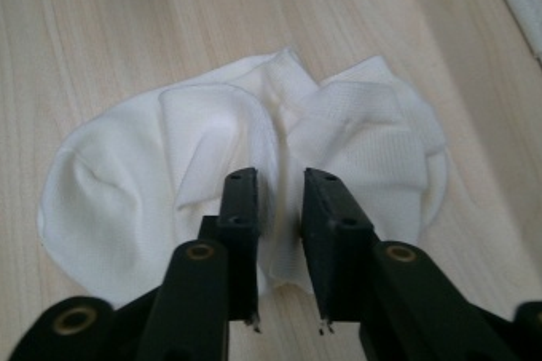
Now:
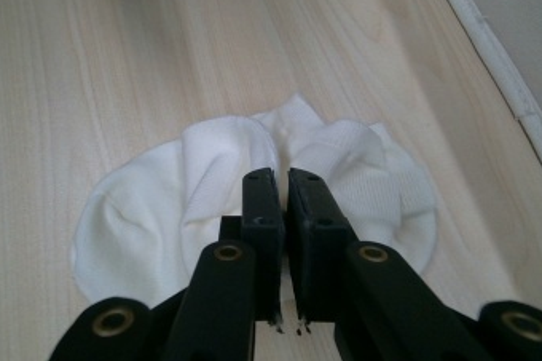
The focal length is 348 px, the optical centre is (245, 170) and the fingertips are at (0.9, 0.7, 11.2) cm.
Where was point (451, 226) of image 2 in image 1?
[455, 175]
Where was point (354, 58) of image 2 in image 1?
out of view
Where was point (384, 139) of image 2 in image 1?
[384, 74]
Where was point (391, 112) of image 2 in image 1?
[392, 51]
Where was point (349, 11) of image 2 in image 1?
out of view
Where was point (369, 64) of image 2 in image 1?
out of view
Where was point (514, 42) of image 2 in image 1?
out of view
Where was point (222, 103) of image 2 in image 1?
[202, 43]
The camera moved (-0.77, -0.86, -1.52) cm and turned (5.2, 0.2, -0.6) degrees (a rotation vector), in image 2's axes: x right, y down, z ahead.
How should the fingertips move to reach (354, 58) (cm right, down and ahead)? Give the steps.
Match in image 1: out of view, so can't triangulate
Depth ~ 18.1 cm
Right of the camera = (x - centre x) * depth / focal length = (354 - 245) * 18.1 / 348 = 5.7 cm
Down from the camera = (y - centre y) * depth / focal length = (58 - 170) * 18.1 / 348 = -5.8 cm
Offset = (right, down, depth) - fingertips = (5.7, -5.8, 18.1) - (0.9, 0.7, 11.2) = (4.8, -6.5, 6.9) cm
Is that point where the fingertips would close? no
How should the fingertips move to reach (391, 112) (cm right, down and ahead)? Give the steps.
Match in image 1: (392, 51)
Lens distortion: small
Without the rotation = (392, 51) rotated by (-5.2, -0.2, 0.6) degrees = (388, 87)
Parallax in y = 87 - 112 = -25 px
Pixels from centre = 87 - 170 = -83 px
Depth = (focal length * move down - pixels from centre * move ahead) / parallax = (348 * (-0.86) - (-83) * (-1.52)) / (-25) = (-299.28 - 126.16) / (-25) = -425.44 / (-25) = 17.0 cm
Right of the camera = (x - centre x) * depth / focal length = (391 - 245) * 17.0 / 348 = 7.1 cm
Down from the camera = (y - centre y) * depth / focal length = (112 - 170) * 17.0 / 348 = -2.8 cm
Offset = (right, down, depth) - fingertips = (7.1, -2.8, 17.0) - (0.9, 0.7, 11.2) = (6.2, -3.5, 5.8) cm
Is that point where the fingertips would close? no
